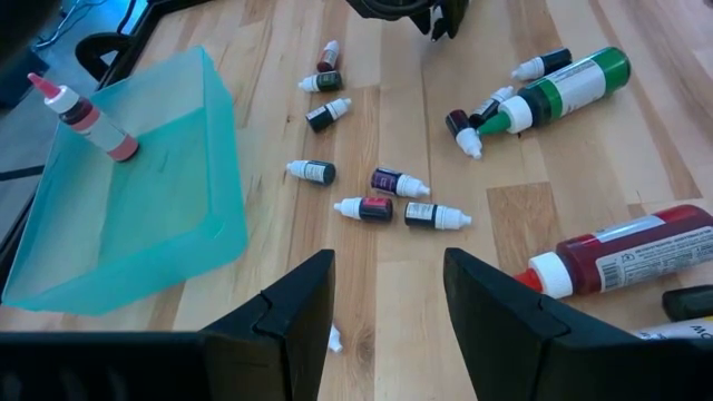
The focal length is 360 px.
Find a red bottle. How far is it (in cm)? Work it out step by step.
Pixel: (650, 246)
Endpoints: (608, 228), (625, 286)
Size in the image = √((625 - 608)² + (286 - 228)²) = 60 px
Physical size ≈ 3.4 cm
Distance = focal length × physical size / size in the image = 360 × 3.4 / 60 = 20.4 cm
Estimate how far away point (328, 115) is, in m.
0.360
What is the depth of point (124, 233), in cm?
37.4
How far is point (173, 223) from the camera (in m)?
0.360
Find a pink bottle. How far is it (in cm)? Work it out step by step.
Pixel: (80, 115)
Endpoints: (72, 127), (90, 103)
Size in the image = √((90 - 72)² + (127 - 103)²) = 30 px
Physical size ≈ 3.2 cm
Distance = focal length × physical size / size in the image = 360 × 3.2 / 30 = 38.4 cm
